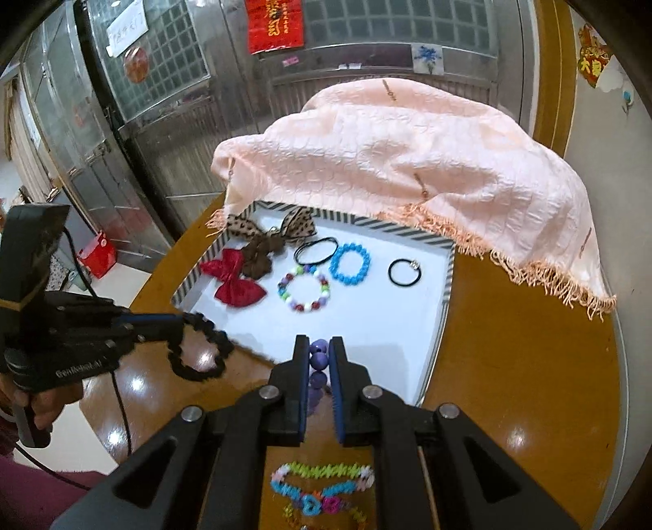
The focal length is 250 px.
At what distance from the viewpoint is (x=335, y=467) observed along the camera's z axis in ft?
0.61

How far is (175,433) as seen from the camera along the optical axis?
0.160ft

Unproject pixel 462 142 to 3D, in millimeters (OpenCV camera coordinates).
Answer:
(231, -214, 298)

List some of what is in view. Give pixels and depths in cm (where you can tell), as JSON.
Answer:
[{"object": "tray", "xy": [367, 318], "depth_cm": 28.3}, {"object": "scrunchie", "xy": [204, 351], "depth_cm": 29.2}, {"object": "purple bead bracelet", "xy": [319, 359]}]

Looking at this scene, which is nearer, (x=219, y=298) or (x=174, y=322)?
(x=174, y=322)

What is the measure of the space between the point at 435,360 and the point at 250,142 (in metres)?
0.47

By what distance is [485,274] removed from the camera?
29.1 centimetres

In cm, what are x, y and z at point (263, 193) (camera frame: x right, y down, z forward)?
(-10.1, -16.7, 46.5)

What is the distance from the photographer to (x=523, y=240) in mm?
264

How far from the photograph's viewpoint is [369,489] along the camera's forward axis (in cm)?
16.7

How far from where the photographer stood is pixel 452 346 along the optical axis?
0.799ft

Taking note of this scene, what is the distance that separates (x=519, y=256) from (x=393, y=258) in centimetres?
20.1

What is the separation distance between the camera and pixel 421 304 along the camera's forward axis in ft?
0.92

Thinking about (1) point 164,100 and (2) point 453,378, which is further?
(1) point 164,100

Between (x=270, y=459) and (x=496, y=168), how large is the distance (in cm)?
44.7

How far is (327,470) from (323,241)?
0.30 m

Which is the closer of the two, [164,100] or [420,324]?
[420,324]

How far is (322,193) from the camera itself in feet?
1.46
